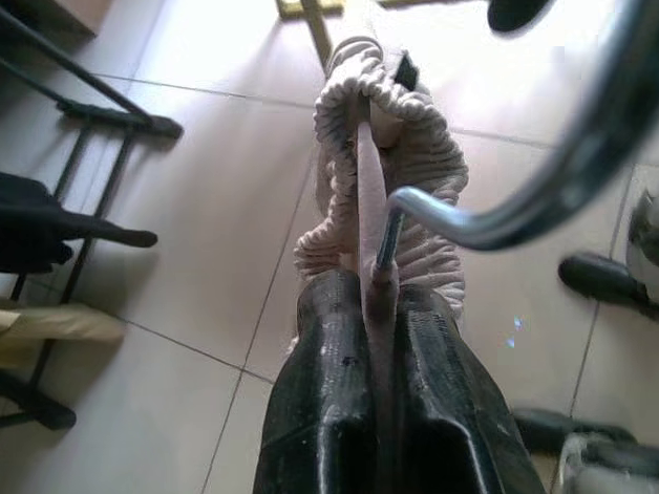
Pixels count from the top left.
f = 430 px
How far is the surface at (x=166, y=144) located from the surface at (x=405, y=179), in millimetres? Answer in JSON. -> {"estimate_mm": 979}
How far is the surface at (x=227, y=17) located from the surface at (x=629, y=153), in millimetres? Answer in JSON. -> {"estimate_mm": 1135}
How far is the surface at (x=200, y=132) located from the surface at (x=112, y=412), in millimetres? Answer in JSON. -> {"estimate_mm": 641}
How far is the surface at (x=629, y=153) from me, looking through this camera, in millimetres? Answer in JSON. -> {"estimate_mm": 53}
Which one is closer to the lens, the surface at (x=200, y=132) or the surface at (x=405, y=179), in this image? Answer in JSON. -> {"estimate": "surface at (x=405, y=179)"}
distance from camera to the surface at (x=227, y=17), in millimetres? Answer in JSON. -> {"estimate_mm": 1012}
